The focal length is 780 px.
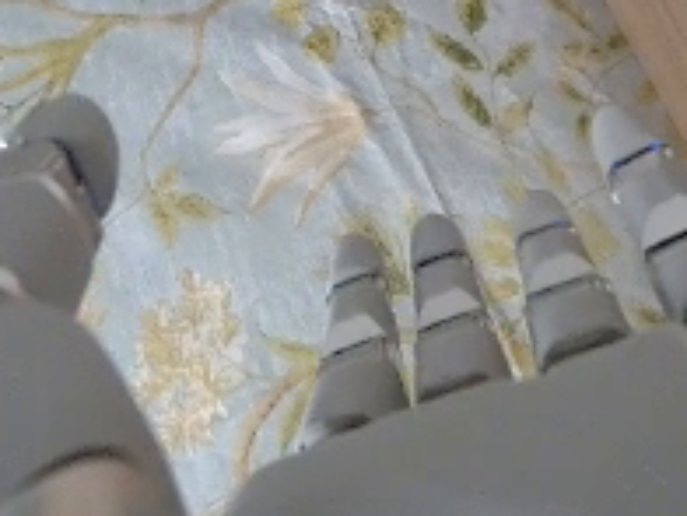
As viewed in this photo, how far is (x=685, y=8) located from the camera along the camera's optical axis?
0.422 meters

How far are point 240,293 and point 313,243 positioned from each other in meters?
0.052

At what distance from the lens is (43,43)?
1.858 ft

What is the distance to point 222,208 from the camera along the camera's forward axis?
494 millimetres

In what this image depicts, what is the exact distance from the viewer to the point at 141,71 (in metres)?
0.540

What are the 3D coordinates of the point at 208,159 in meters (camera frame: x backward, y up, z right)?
(-0.507, 0.060, -0.088)

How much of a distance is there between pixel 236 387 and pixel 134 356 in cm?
6.7

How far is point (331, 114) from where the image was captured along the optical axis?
50.6 centimetres

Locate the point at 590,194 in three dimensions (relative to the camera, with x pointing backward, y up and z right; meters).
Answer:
(-0.477, 0.037, 0.153)

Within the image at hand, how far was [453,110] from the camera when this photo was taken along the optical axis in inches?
19.63

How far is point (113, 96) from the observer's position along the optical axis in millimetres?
537

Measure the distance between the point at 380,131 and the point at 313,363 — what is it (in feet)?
0.469

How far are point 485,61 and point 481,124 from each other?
4.4 cm

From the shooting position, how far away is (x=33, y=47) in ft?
1.861

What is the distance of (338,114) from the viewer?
50.5cm

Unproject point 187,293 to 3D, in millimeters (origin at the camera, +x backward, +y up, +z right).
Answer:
(-480, -18, -95)

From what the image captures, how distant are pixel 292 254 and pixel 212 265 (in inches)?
1.98
